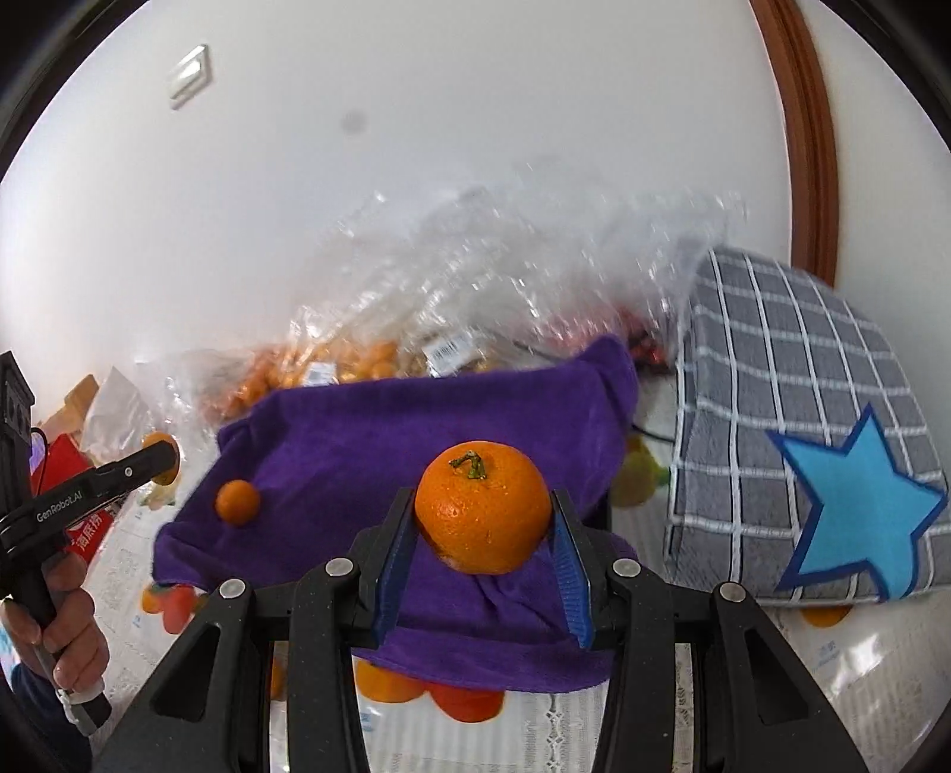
From the camera, which is not to the right of the other, the kumquat or the mandarin at (483, 518)?
Answer: The kumquat.
If the only one of the mandarin at (483, 518) and the kumquat left unmoved is the one nearest the lens, is the mandarin at (483, 518) left unmoved?
Answer: Yes.
Suppose we store range-from-camera for the kumquat and the mandarin at (483, 518). Which gets the maximum of the two ranges, the kumquat or the mandarin at (483, 518)?
Answer: The kumquat.
Seen from the camera, in which direction would pushing the mandarin at (483, 518) sideways first bring it nearer to the kumquat: left or right?
Answer: Left.
